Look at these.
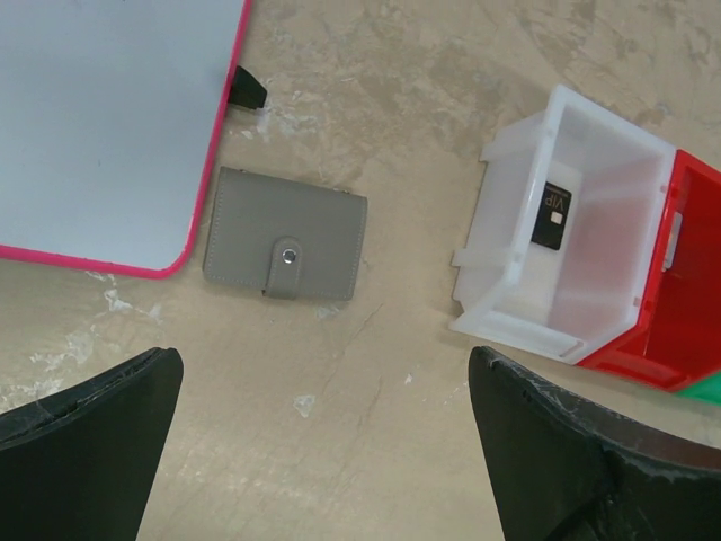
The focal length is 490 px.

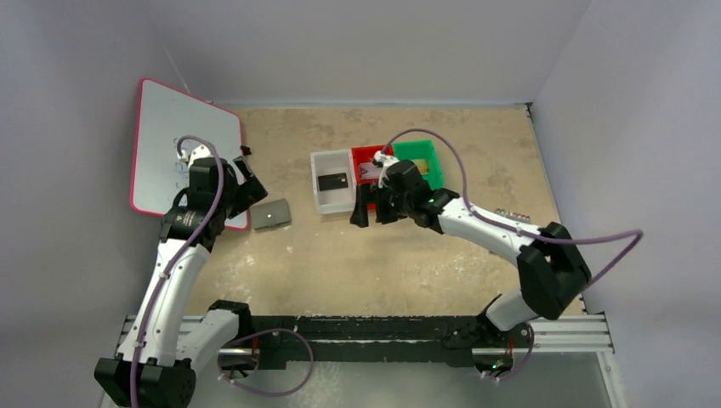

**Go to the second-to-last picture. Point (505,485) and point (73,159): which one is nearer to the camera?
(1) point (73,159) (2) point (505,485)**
2

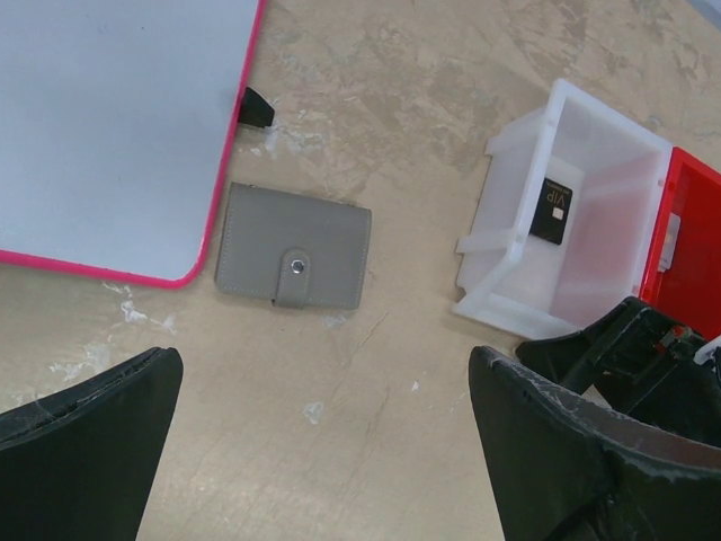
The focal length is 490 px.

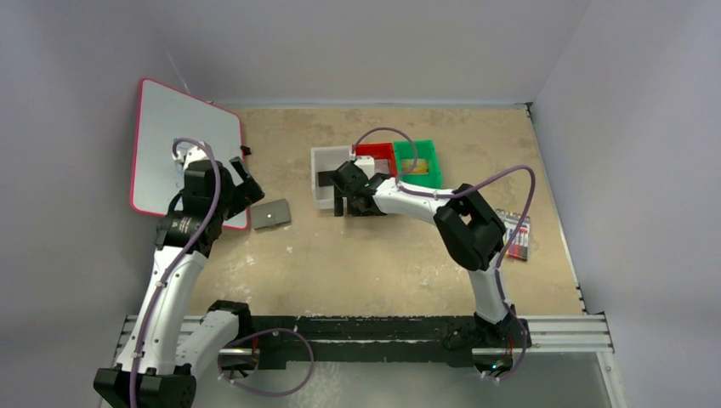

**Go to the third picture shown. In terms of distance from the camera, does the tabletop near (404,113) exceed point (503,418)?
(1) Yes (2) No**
1

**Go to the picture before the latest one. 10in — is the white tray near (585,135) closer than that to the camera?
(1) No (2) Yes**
1

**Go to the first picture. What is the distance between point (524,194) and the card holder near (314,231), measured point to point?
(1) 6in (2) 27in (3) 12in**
1

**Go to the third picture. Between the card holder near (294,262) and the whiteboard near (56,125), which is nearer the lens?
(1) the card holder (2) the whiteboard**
2

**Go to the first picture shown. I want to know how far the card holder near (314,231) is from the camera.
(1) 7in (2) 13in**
2

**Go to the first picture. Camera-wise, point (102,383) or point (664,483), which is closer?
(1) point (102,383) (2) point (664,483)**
2

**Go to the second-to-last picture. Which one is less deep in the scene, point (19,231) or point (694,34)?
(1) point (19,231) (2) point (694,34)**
1

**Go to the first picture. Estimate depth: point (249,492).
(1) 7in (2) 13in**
2

